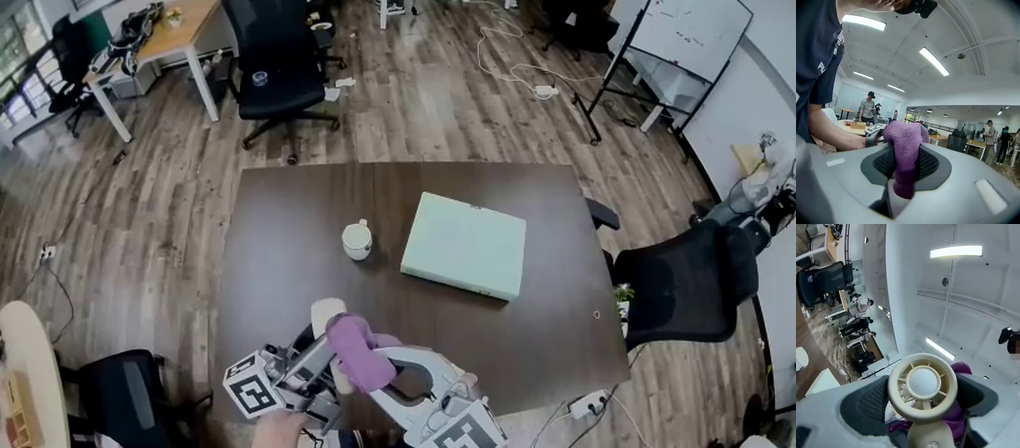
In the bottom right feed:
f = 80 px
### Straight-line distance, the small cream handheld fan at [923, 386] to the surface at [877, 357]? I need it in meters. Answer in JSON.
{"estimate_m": 4.58}

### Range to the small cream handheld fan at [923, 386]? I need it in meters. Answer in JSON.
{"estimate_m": 0.07}

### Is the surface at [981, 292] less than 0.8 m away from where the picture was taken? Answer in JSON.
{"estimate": false}

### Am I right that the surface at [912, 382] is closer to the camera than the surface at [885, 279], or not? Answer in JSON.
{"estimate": true}

